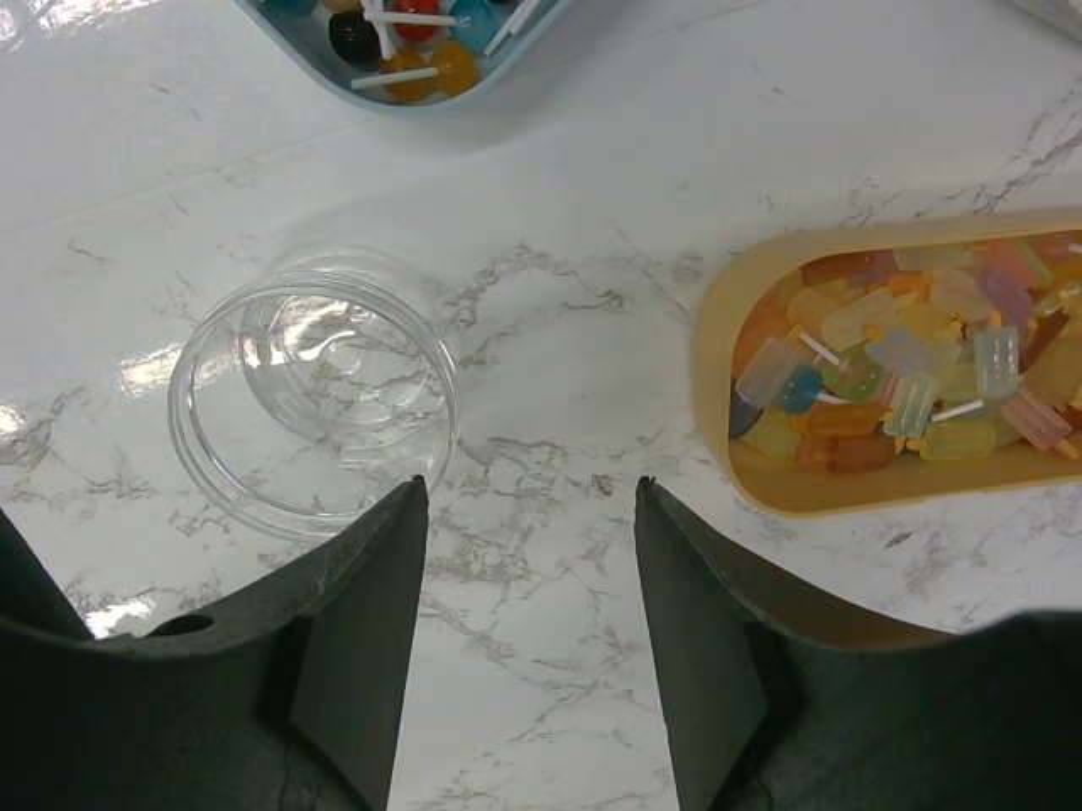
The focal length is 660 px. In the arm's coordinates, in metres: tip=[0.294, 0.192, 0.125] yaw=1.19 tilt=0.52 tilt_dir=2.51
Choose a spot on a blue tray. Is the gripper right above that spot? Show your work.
Blue tray: at (306, 29)
Going straight down, the gripper lands at: (489, 356)
Offset right in the picture ≈ -0.052 m
Offset up in the picture ≈ 0.108 m
Picture right, in the arm's axes = (cos(yaw), sin(yaw)) = (cos(1.19), sin(1.19)) = (0.372, 0.928)
Picture up, in the arm's axes = (-sin(yaw), cos(yaw)) = (-0.928, 0.372)
Move = offset right × picture right + offset up × picture up = -0.052 × (0.372, 0.928) + 0.108 × (-0.928, 0.372) = (-0.120, -0.008) m
Goal = tip + move = (0.294, 0.192) + (-0.120, -0.008) = (0.174, 0.184) m
Distance to move = √((-0.120)² + (-0.008)²) = 0.120 m
Lined up (within 0.02 m)? 0.120 ≥ 0.02, so no
